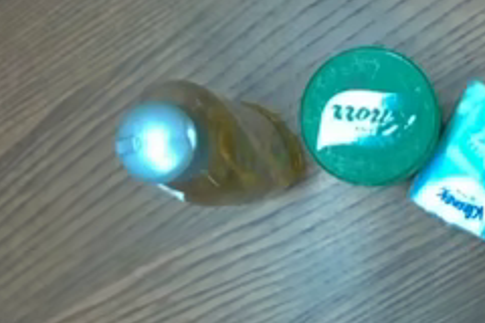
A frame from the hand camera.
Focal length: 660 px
closer one? the teal packet / the yellow bottle -> The yellow bottle is the nearer one.
For my lab report, what is the width of the green-lidded jar? -> I'd say 6.3 cm.
